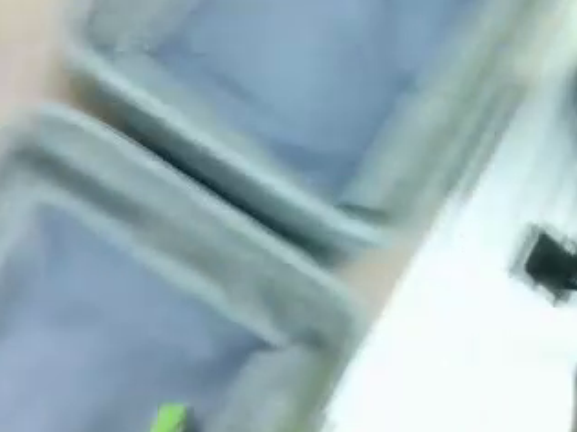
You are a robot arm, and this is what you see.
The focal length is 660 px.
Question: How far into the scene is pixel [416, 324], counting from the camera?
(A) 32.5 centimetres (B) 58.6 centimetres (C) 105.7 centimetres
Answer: B

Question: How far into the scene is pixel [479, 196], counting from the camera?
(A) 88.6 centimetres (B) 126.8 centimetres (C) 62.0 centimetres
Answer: C

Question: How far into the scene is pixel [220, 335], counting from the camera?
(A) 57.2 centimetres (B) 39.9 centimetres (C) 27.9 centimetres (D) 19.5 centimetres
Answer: B

